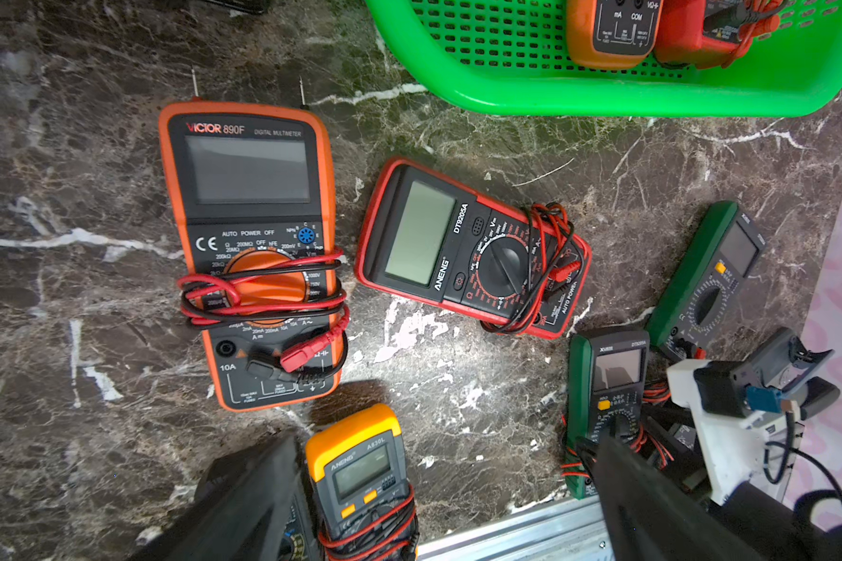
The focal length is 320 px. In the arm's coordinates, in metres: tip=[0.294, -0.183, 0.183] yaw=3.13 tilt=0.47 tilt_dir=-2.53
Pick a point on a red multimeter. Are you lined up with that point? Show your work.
Red multimeter: at (447, 249)
Where the gripper would land: (364, 302)
Error right in the image ≈ 0.055 m
Error up in the image ≈ 0.040 m
Image right, in the arm's axes = (cos(yaw), sin(yaw)) = (cos(3.13), sin(3.13)) = (-1.000, 0.012)
Image up, in the arm's axes = (-sin(yaw), cos(yaw)) = (-0.012, -1.000)
Move = error right · image right + error up · image up = 0.055 · (-1.000, 0.012) + 0.040 · (-0.012, -1.000) = (-0.055, -0.039) m
New position = tip + move = (0.294, -0.183) + (-0.055, -0.039) = (0.239, -0.222) m
Length of the move = √((-0.055)² + (-0.039)²) = 0.067 m
Lined up (within 0.02 m)? 0.067 ≥ 0.02, so no
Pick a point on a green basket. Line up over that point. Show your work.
Green basket: at (478, 44)
Where the gripper would land: (364, 302)
Error right in the image ≈ 0.088 m
Error up in the image ≈ 0.175 m
Image right, in the arm's axes = (cos(yaw), sin(yaw)) = (cos(3.13), sin(3.13)) = (-1.000, 0.012)
Image up, in the arm's axes = (-sin(yaw), cos(yaw)) = (-0.012, -1.000)
Move = error right · image right + error up · image up = 0.088 · (-1.000, 0.012) + 0.175 · (-0.012, -1.000) = (-0.090, -0.174) m
New position = tip + move = (0.294, -0.183) + (-0.090, -0.174) = (0.204, -0.357) m
Length of the move = √((-0.090)² + (-0.174)²) = 0.196 m
Lined up to begin with (within 0.02 m)? 0.196 ≥ 0.02, so no
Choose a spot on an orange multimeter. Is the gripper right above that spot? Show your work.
Orange multimeter: at (245, 156)
Where the gripper would land: (364, 302)
Error right in the image ≈ -0.062 m
Error up in the image ≈ 0.093 m
Image right, in the arm's axes = (cos(yaw), sin(yaw)) = (cos(3.13), sin(3.13)) = (-1.000, 0.012)
Image up, in the arm's axes = (-sin(yaw), cos(yaw)) = (-0.012, -1.000)
Move = error right · image right + error up · image up = -0.062 · (-1.000, 0.012) + 0.093 · (-0.012, -1.000) = (0.061, -0.094) m
New position = tip + move = (0.294, -0.183) + (0.061, -0.094) = (0.355, -0.277) m
Length of the move = √(0.061² + (-0.094)²) = 0.112 m
Lined up (within 0.02 m)? 0.112 ≥ 0.02, so no
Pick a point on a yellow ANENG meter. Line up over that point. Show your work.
Yellow ANENG meter: at (356, 455)
Where the gripper would land: (364, 302)
Error right in the image ≈ -0.016 m
Error up in the image ≈ -0.097 m
Image right, in the arm's axes = (cos(yaw), sin(yaw)) = (cos(3.13), sin(3.13)) = (-1.000, 0.012)
Image up, in the arm's axes = (-sin(yaw), cos(yaw)) = (-0.012, -1.000)
Move = error right · image right + error up · image up = -0.016 · (-1.000, 0.012) + (-0.097) · (-0.012, -1.000) = (0.017, 0.097) m
New position = tip + move = (0.294, -0.183) + (0.017, 0.097) = (0.311, -0.086) m
Length of the move = √(0.017² + 0.097²) = 0.098 m
Lined up to begin with (within 0.02 m)? 0.098 ≥ 0.02, so no
